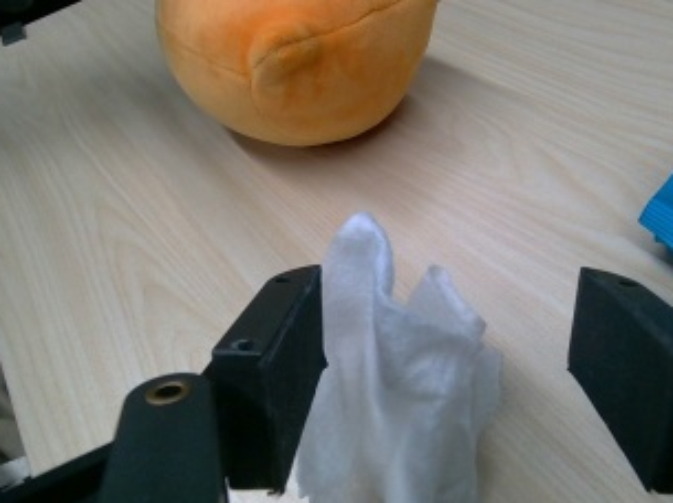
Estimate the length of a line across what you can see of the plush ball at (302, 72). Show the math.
Physical size ≈ 11.7 cm
Edge pixels: (173, 72), (415, 72)
Size in the image = 415 − 173 = 242 px
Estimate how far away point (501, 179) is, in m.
0.232
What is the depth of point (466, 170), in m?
0.240
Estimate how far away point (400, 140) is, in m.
0.265
